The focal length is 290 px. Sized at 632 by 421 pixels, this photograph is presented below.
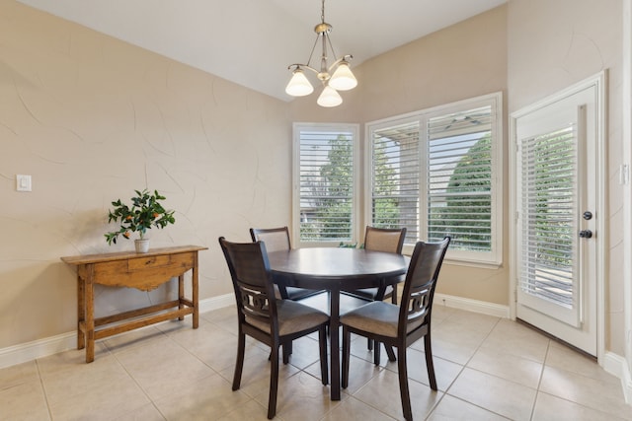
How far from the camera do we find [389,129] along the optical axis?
147 inches

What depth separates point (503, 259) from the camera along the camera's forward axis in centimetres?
292

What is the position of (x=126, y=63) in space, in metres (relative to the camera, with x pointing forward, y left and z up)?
(2.57, 1.70, 1.32)

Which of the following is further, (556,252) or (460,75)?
(460,75)

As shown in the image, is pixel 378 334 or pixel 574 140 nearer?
pixel 378 334

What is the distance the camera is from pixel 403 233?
100 inches

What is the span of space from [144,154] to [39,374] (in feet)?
5.97

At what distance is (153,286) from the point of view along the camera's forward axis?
7.91 feet

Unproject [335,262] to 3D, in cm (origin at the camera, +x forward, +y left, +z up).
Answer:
(193, -13, -35)

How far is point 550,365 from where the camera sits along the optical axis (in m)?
2.03

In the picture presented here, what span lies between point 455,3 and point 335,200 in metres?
2.51

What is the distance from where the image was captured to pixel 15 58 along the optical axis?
205 centimetres

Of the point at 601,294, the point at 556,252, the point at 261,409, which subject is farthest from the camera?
the point at 556,252

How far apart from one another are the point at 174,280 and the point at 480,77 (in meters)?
3.85

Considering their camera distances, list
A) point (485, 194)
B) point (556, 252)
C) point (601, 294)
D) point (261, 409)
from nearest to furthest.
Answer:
point (261, 409)
point (601, 294)
point (556, 252)
point (485, 194)

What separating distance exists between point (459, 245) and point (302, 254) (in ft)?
6.39

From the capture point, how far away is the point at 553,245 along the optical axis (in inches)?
94.7

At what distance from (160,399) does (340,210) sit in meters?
2.83

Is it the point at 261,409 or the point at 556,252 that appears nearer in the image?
the point at 261,409

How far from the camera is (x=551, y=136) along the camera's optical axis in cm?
241

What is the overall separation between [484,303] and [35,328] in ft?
13.0

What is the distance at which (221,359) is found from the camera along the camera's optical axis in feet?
7.01

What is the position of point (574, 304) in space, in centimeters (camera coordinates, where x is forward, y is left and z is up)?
(221, -199, -72)
